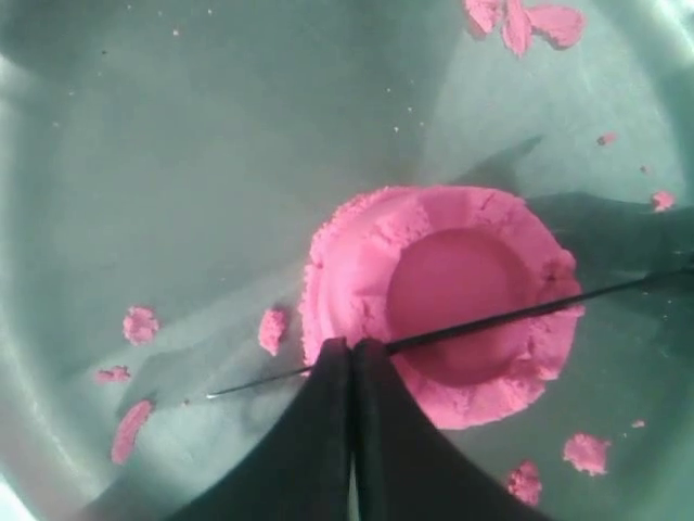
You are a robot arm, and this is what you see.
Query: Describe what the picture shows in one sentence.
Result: A dark gripper is in front of a thin dark tool lying across a round, crumbly pink shape with a hollow in the middle, with small pink bits scattered on the greenish surface around it.
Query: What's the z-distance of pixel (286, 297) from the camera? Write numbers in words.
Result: six inches
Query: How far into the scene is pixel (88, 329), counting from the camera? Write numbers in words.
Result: six inches
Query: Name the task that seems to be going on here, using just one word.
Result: Cutting
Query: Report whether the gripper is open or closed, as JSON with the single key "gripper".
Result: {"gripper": "closed"}
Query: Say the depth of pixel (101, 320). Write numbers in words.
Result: six inches
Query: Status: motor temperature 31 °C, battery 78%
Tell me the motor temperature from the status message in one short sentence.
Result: The motor temperature is 31 °C.
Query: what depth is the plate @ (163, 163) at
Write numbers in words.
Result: six inches
